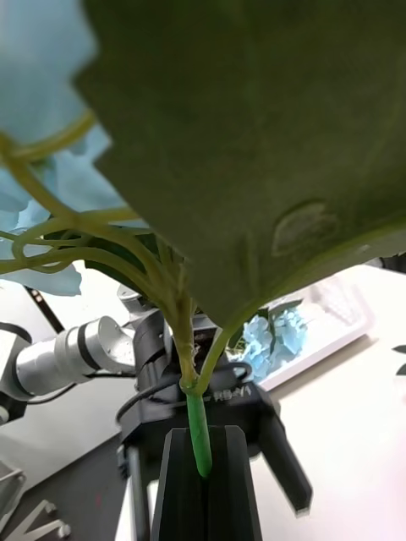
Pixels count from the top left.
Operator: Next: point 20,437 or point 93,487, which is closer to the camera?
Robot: Point 93,487.
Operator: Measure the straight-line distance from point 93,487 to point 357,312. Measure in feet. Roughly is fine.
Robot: 8 ft.
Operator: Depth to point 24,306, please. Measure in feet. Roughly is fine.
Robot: 7 ft.
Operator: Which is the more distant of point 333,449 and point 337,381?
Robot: Point 337,381.
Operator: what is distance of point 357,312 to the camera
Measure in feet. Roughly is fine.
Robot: 2 ft.
